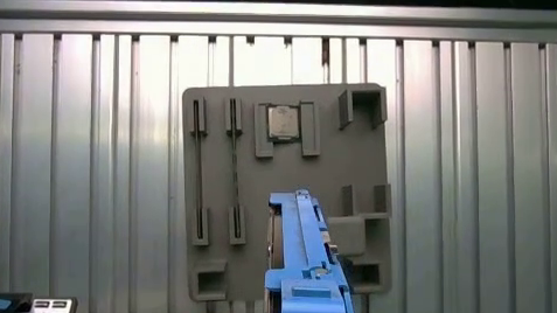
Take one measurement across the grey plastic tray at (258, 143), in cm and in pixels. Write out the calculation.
Actual size: about 19.9 cm
Edge pixels: (186, 195), (389, 188)
Size in the image = sqrt((389 - 186)^2 + (195 - 188)^2) = 203 px
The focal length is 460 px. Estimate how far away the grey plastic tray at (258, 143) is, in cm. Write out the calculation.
Depth = focal length * actual size / size in the image = 460 * 19.9 / 203 = 45.1 cm
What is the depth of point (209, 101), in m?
0.47
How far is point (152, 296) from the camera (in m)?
0.47
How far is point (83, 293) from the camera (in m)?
0.47
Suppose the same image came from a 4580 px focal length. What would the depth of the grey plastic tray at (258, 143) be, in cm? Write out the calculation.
Depth = focal length * actual size / size in the image = 4580 * 19.9 / 203 = 449.0 cm
